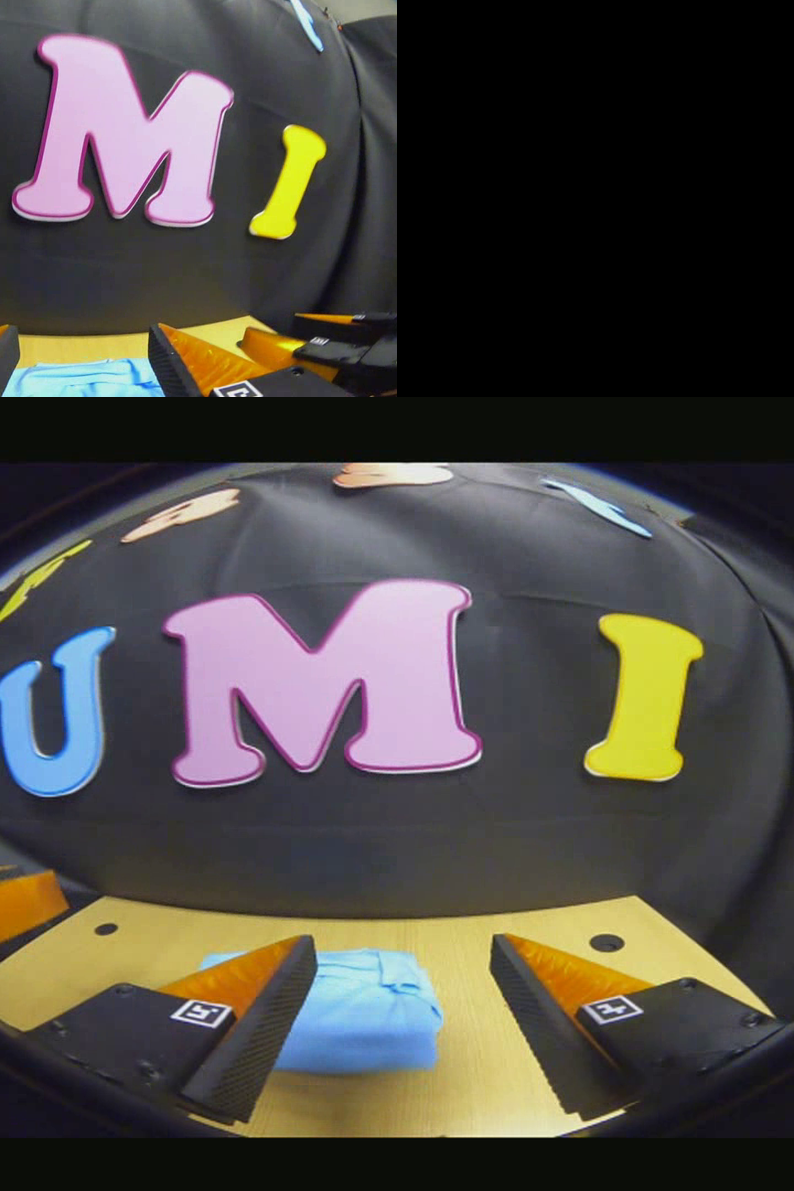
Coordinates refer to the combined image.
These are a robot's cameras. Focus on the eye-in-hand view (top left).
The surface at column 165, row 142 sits 16.3 in from the camera.
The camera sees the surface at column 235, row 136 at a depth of 19.6 in.
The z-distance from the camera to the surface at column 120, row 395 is 12.7 in.
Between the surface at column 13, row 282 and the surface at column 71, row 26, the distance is 18.1 in.
